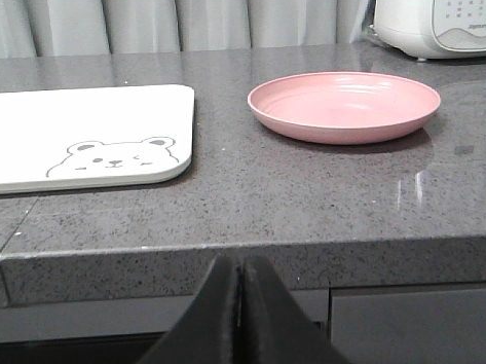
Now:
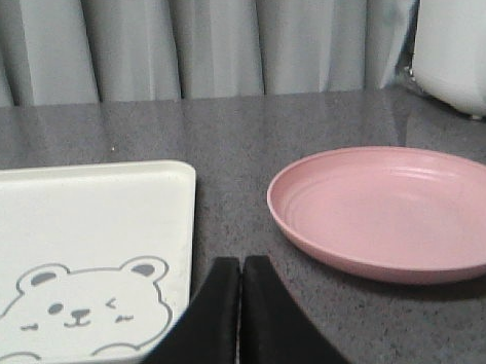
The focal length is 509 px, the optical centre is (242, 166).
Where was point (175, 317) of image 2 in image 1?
[181, 161]
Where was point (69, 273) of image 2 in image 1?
[104, 144]
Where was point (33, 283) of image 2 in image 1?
[78, 149]
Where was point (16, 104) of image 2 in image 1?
[39, 55]
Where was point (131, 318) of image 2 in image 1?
[150, 163]
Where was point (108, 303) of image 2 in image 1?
[134, 157]
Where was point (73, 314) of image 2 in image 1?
[110, 162]
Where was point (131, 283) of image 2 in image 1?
[149, 148]
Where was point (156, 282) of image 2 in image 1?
[167, 148]
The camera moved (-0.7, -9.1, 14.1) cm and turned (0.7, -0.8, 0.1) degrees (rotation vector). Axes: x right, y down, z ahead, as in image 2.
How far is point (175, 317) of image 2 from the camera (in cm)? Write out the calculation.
In image 1: (181, 161)
Lens distortion: small
With the camera's turn undone = (181, 161) rotated by (-0.7, 0.8, -0.1) degrees = (188, 167)
Disparity in y = 167 - 317 = -150 px
Pixels from centre = 167 - 166 = 1 px
Depth = (focal length · move down - pixels from centre · move ahead) / disparity = (509 · (-9.1) - 1 · 14.1) / (-150) = (-4631.9 - 14.1) / (-150) = -4646 / (-150) = 31.0 cm
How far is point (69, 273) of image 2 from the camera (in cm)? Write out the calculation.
In image 1: (104, 144)
Lens distortion: small
With the camera's turn undone = (104, 144) rotated by (-0.7, 0.8, -0.1) degrees = (112, 151)
Disparity in y = 151 - 273 = -122 px
Pixels from centre = 151 - 166 = -15 px
Depth = (focal length · move down - pixels from centre · move ahead) / disparity = (509 · (-9.1) - (-15) · 14.1) / (-122) = (-4631.9 - (-211.5)) / (-122) = -4420.4 / (-122) = 36.2 cm
